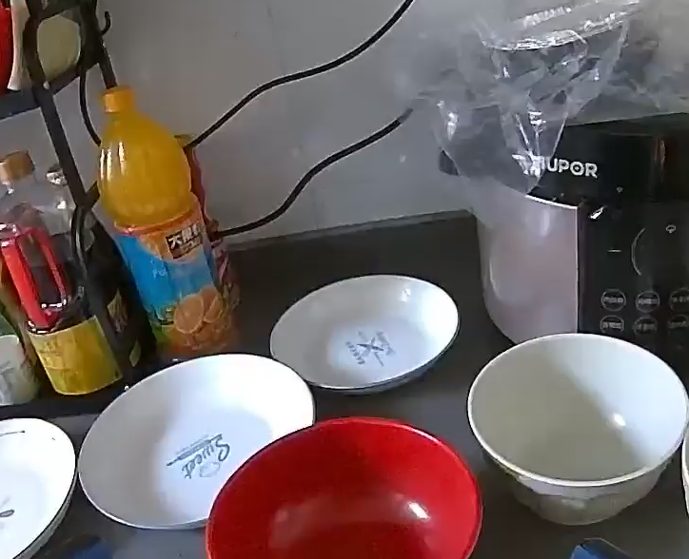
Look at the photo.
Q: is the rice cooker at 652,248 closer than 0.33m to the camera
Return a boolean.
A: false
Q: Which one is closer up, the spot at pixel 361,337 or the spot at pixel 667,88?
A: the spot at pixel 667,88
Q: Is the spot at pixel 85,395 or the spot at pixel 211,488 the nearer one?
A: the spot at pixel 211,488
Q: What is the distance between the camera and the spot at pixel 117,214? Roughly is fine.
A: 0.60m
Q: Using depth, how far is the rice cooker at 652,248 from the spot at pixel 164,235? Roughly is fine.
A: 0.40m
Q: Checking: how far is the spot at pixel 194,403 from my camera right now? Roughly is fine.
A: 0.63m
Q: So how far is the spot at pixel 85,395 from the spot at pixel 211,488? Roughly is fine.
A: 0.19m
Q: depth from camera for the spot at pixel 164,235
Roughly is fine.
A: 0.61m
